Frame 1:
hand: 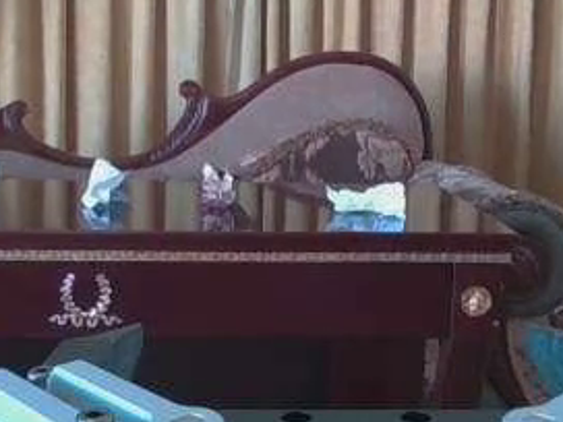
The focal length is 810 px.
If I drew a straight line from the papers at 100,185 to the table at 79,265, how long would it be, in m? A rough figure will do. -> It's about 0.2 m.
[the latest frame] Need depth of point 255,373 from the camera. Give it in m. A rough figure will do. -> Roughly 1.6 m.
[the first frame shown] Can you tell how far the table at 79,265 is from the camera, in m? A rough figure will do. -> It's about 1.1 m away.
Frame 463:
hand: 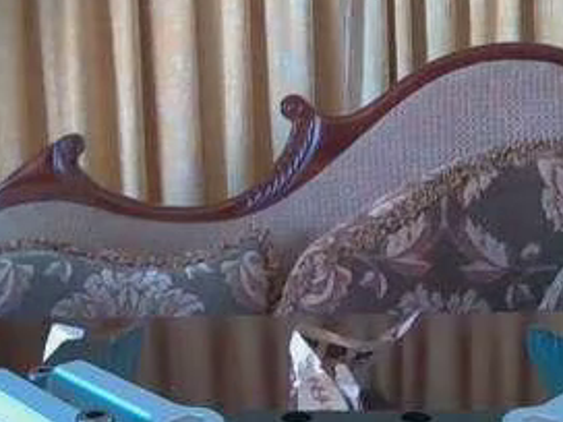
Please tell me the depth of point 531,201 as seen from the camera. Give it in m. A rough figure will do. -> 1.6 m from the camera.
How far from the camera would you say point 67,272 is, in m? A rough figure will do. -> Roughly 1.8 m from the viewpoint.
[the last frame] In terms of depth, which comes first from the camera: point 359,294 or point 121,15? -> Closer: point 359,294
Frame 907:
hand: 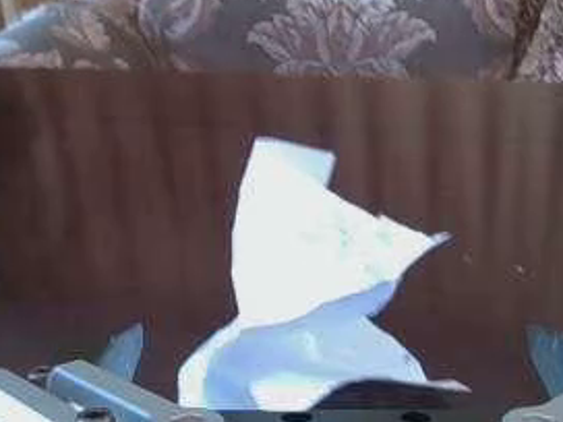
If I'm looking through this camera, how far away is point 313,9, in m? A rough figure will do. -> It's 1.4 m away.
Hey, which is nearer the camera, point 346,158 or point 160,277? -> Point 160,277, by the look of it.
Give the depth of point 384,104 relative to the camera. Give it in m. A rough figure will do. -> 0.4 m from the camera.
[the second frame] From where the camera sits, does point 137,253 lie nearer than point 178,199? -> yes
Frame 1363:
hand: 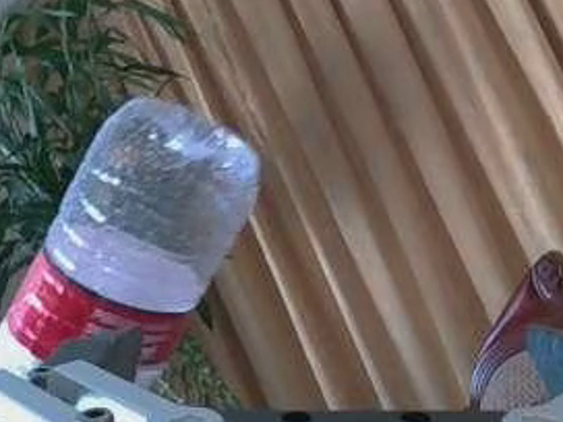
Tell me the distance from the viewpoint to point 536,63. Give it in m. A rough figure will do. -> Point 536,63 sits about 2.1 m away.
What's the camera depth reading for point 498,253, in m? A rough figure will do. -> Point 498,253 sits about 2.3 m away.
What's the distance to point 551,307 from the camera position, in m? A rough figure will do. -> 1.7 m.
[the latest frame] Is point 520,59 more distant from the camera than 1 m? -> yes
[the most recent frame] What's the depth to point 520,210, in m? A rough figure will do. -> Approximately 2.2 m.
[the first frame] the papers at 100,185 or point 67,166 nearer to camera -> The papers at 100,185, by the look of it.
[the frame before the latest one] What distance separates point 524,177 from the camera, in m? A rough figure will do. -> It's about 0.3 m away.
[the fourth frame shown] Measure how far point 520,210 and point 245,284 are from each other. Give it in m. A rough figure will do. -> The distance is about 1.0 m.
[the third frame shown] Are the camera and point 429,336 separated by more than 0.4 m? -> no
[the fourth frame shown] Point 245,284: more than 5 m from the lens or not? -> no
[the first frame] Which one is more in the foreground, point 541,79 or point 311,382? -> Going with point 311,382.
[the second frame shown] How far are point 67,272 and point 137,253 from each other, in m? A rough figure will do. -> That's roughly 0.2 m.
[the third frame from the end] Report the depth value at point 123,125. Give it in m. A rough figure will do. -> It's about 2.5 m away.
